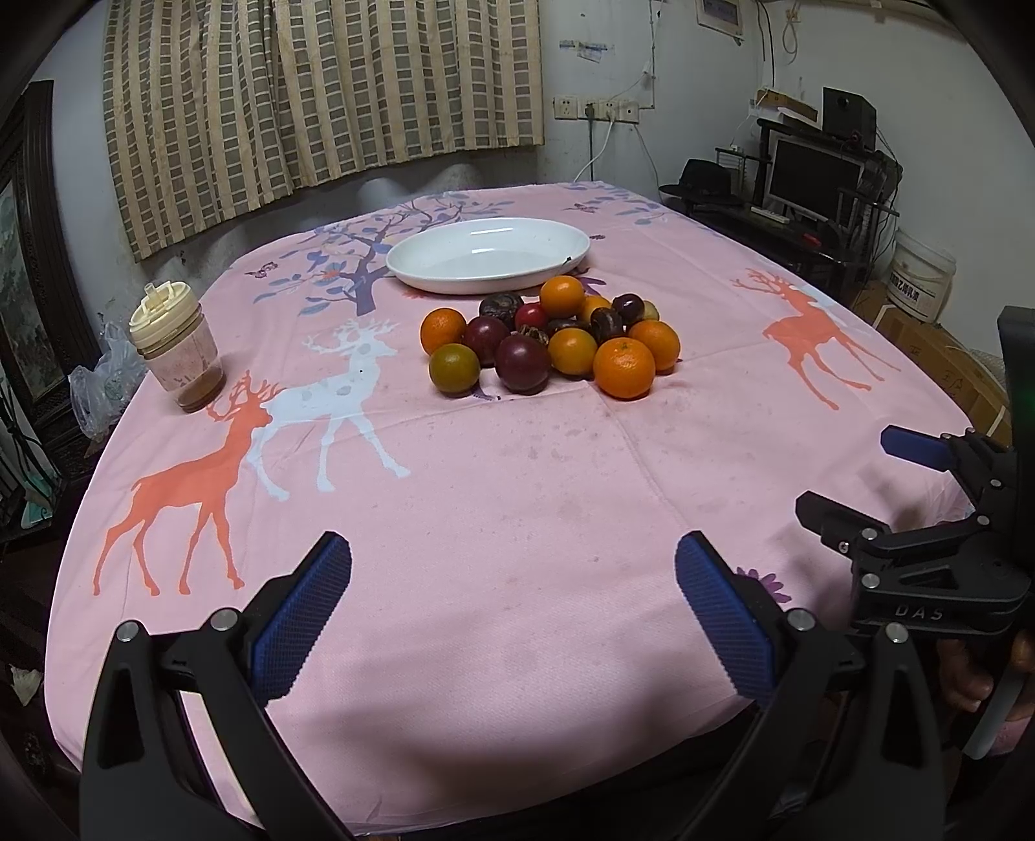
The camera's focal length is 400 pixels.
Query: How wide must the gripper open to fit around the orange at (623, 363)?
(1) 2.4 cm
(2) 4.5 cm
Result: 2
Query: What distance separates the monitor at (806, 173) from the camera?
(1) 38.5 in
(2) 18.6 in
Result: 1
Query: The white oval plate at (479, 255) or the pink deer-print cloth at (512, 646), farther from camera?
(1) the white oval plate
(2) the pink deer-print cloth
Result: 1
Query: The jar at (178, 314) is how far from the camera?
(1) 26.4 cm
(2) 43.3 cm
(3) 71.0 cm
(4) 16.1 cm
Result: 1
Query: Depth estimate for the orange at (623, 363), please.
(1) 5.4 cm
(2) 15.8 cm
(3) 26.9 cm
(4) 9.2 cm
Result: 3
